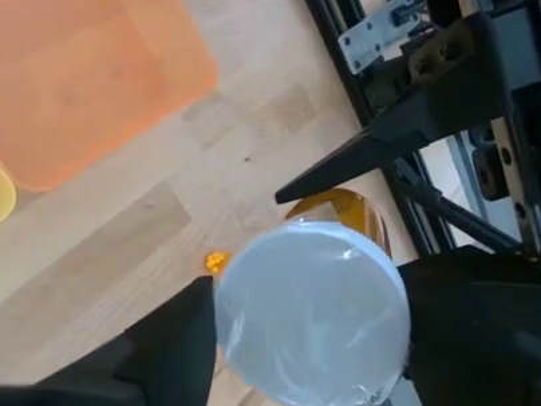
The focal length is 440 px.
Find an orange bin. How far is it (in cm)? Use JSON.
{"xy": [62, 58], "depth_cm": 34.8}
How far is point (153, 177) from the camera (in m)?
0.397
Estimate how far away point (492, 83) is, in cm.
11.9
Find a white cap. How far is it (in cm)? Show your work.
Pixel: (312, 306)
Edge pixels: (216, 314), (409, 314)
Span in pixels = 409 - 216 = 193 px
Physical span ≈ 4.2 cm
Depth = focal length · physical span / span in pixels = 440 · 4.2 / 193 = 9.6 cm
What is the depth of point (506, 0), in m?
0.128
